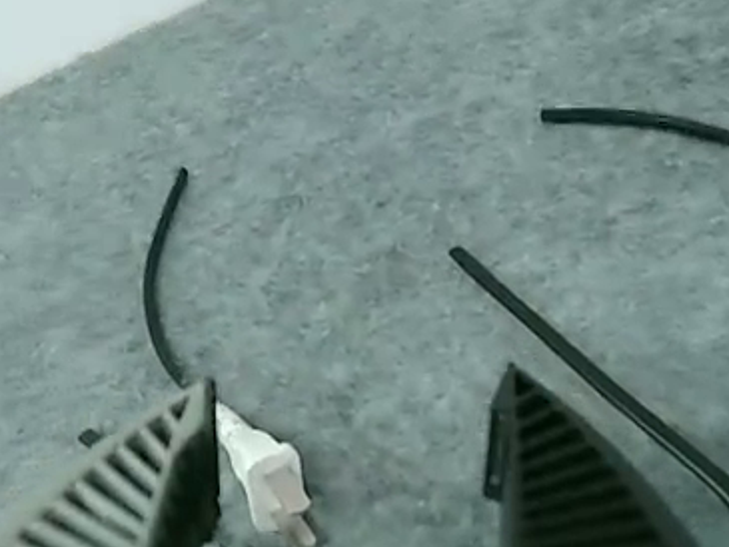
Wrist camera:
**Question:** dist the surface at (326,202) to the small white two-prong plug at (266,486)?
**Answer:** 0.116 metres

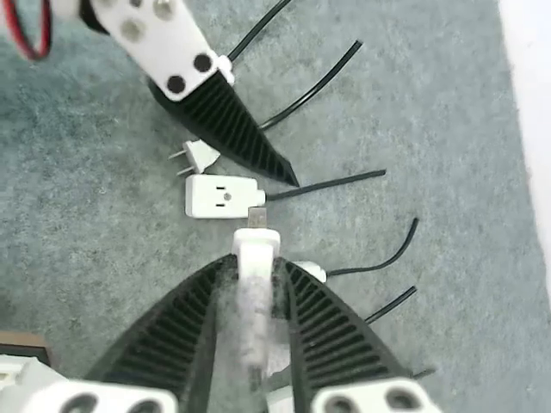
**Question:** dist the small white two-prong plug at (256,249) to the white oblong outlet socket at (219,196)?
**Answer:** 0.155 metres

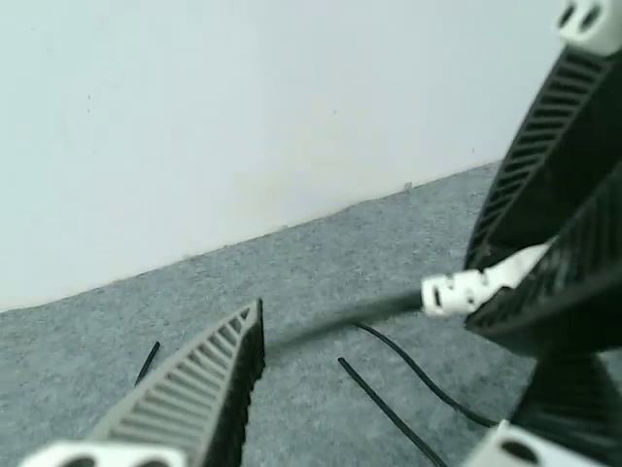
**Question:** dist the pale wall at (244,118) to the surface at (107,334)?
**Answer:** 0.252 metres

